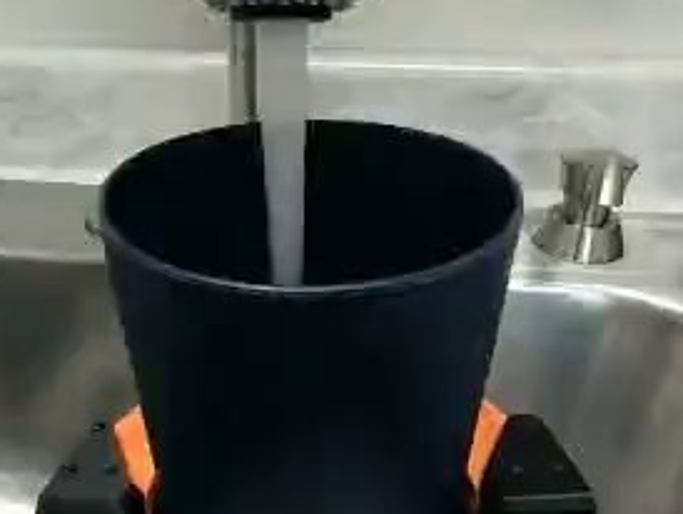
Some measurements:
- How far is the dark blue cup at column 312, row 417 from me, looking through this camera?
- 88 millimetres
- Distance from camera: which is greater, pixel column 467, row 106 or pixel column 474, row 273?
- pixel column 467, row 106
- Which one's further back, pixel column 43, row 240 or pixel column 462, row 407?
- pixel column 43, row 240
- Tell me how far it is between the dark blue cup at column 312, row 417 and pixel column 43, row 240.
- 346 millimetres
- Which is at less depth: pixel column 148, row 480 or pixel column 183, row 88?
- pixel column 148, row 480
- how far is pixel column 454, row 482 from pixel column 148, row 480 in real life
- 70 millimetres
- What's the depth of pixel column 454, row 482 in this frame?
- 117 millimetres
- Distance from pixel column 467, row 106 to pixel column 462, row 407?
- 357 millimetres
